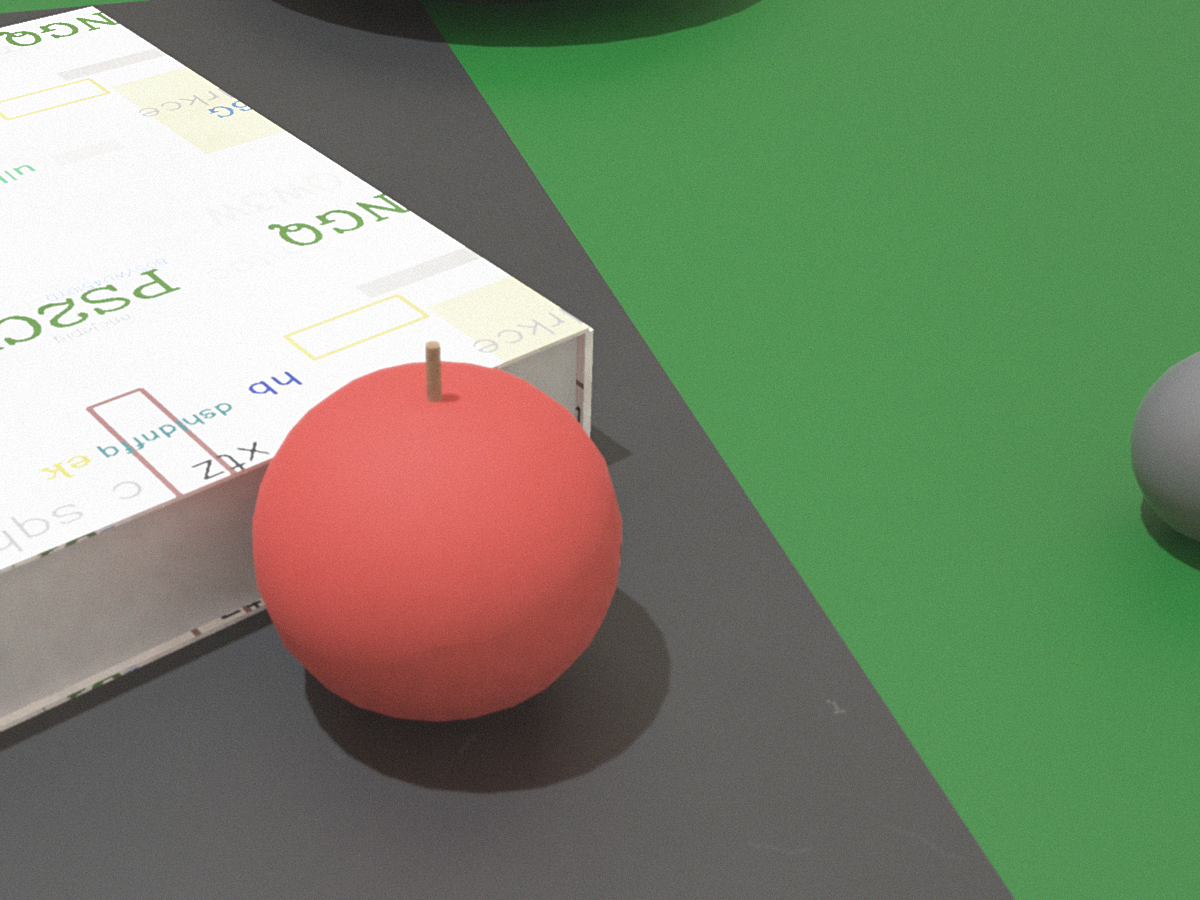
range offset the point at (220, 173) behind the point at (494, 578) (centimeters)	13.0
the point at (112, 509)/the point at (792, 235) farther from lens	point at (792, 235)
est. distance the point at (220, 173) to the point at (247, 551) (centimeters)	11.7
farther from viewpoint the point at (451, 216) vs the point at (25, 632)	point at (451, 216)
